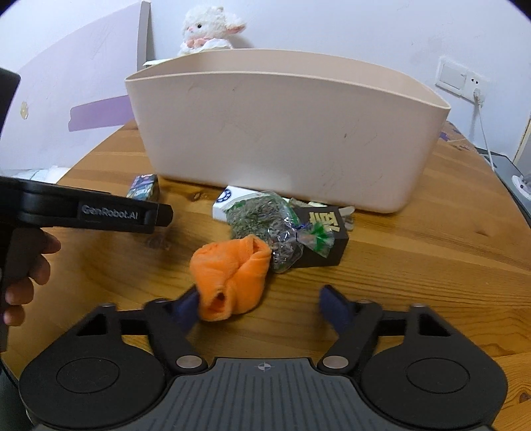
nearer item, the white plush lamb near (212, 30) vs the large beige bin near (282, 139)	the large beige bin
distant one of the small carton near (144, 187), the rolled orange cloth near (229, 275)	the small carton
depth reading for the black box near (328, 228)	7 inches
